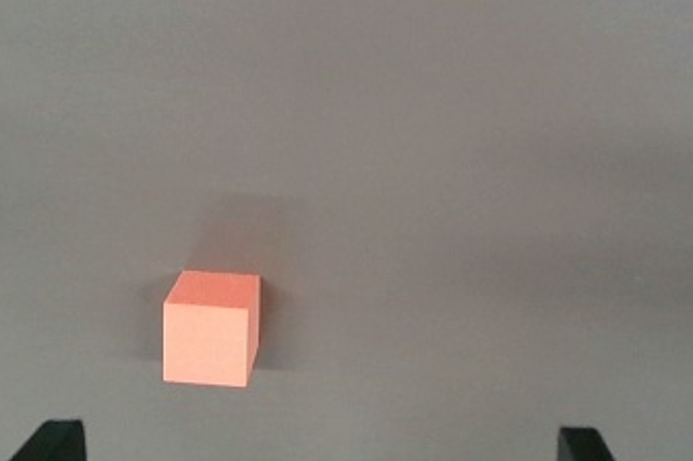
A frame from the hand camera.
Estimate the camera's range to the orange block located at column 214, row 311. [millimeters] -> Close to 563 millimeters.
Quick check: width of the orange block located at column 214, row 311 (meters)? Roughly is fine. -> Around 0.07 meters across.
